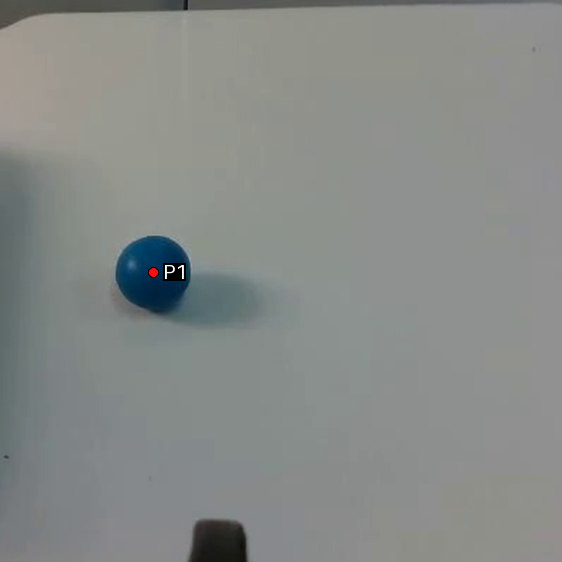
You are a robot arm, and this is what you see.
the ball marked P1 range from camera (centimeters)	49.0
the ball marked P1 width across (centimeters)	4.3
